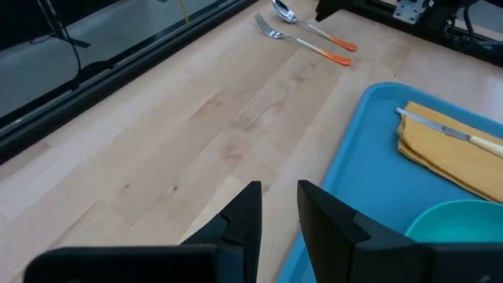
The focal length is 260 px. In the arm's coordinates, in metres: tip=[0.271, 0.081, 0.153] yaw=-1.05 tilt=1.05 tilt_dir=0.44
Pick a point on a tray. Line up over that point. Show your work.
Tray: pixel (387, 185)
Where the gripper would land: (238, 277)
Error right in the image: about 0.180 m
Error up in the image: about 0.107 m
Image right, in the arm's axes = (cos(yaw), sin(yaw)) = (cos(-1.05), sin(-1.05)) = (0.498, -0.867)
Image up, in the arm's axes = (-sin(yaw), cos(yaw)) = (0.867, 0.498)
Move = error right * image right + error up * image up = 0.180 * (0.498, -0.867) + 0.107 * (0.867, 0.498) = (0.182, -0.103) m
Target = tip + move = (0.271, 0.081) + (0.182, -0.103) = (0.453, -0.022) m
Distance to move = sqrt(0.182^2 + (-0.103)^2) = 0.209 m
Lined up to begin with (within 0.02 m)? 0.209 >= 0.02, so no
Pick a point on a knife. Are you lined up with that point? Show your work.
Knife: pixel (490, 145)
Where the gripper would land: (238, 277)
Error right in the image: about 0.345 m
Error up in the image: about 0.172 m
Image right, in the arm's axes = (cos(yaw), sin(yaw)) = (cos(-1.05), sin(-1.05)) = (0.498, -0.867)
Image up, in the arm's axes = (-sin(yaw), cos(yaw)) = (0.867, 0.498)
Move = error right * image right + error up * image up = 0.345 * (0.498, -0.867) + 0.172 * (0.867, 0.498) = (0.321, -0.213) m
Target = tip + move = (0.271, 0.081) + (0.321, -0.213) = (0.592, -0.132) m
Distance to move = sqrt(0.321^2 + (-0.213)^2) = 0.385 m
Lined up (within 0.02 m)? 0.385 >= 0.02, so no
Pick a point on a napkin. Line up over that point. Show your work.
Napkin: pixel (449, 156)
Where the gripper would land: (238, 277)
Error right in the image: about 0.281 m
Error up in the image: about 0.154 m
Image right, in the arm's axes = (cos(yaw), sin(yaw)) = (cos(-1.05), sin(-1.05)) = (0.498, -0.867)
Image up, in the arm's axes = (-sin(yaw), cos(yaw)) = (0.867, 0.498)
Move = error right * image right + error up * image up = 0.281 * (0.498, -0.867) + 0.154 * (0.867, 0.498) = (0.273, -0.167) m
Target = tip + move = (0.271, 0.081) + (0.273, -0.167) = (0.544, -0.086) m
Distance to move = sqrt(0.273^2 + (-0.167)^2) = 0.320 m
Lined up to begin with (within 0.02 m)? 0.320 >= 0.02, so no
